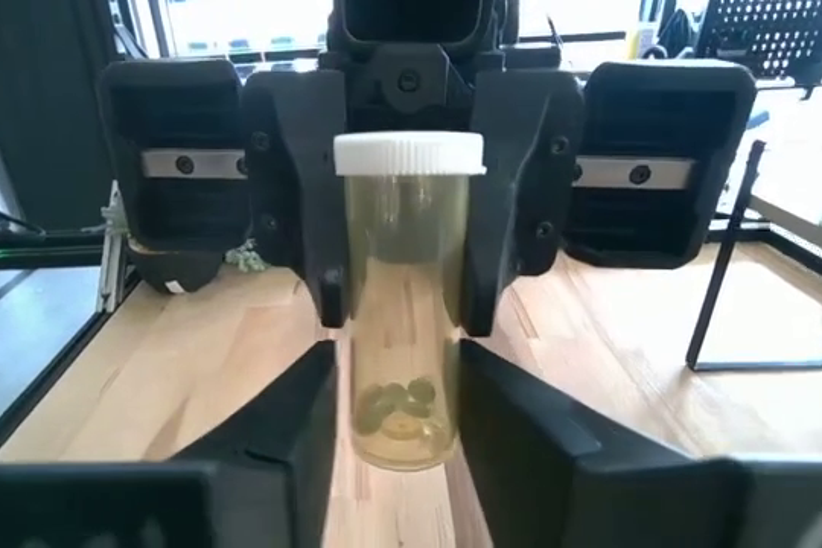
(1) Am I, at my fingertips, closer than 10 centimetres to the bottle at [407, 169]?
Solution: yes
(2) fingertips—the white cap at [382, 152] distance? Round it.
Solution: roughly 2 inches
